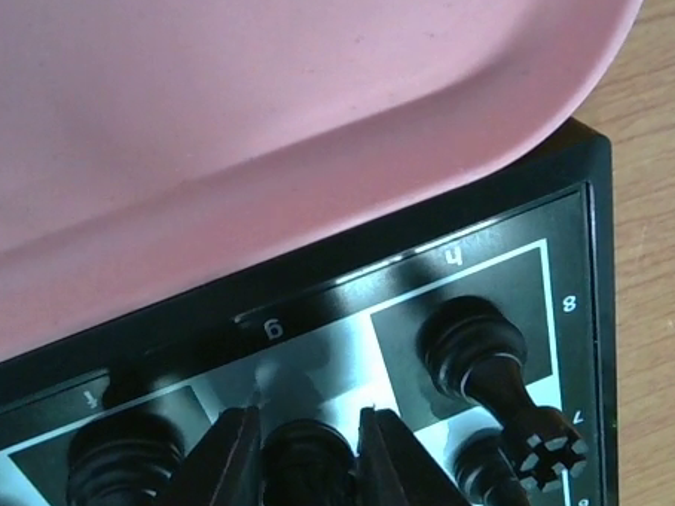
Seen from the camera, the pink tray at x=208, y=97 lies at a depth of 8.7 centimetres.
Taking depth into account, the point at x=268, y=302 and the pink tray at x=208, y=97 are 3.3 centimetres apart.
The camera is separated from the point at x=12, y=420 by 8.9 centimetres.
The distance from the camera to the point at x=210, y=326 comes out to 9.0 centimetres.
